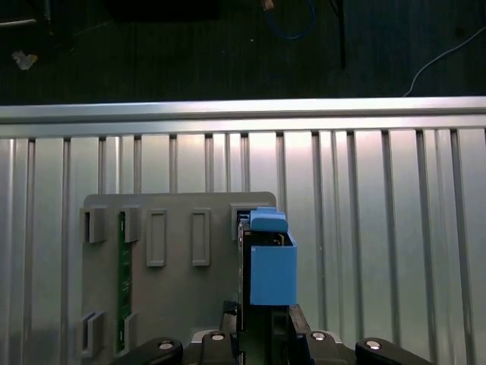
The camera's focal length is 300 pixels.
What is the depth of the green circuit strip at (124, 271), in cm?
29.8
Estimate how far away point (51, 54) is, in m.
1.17
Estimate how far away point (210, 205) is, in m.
0.32
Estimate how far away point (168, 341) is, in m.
0.10
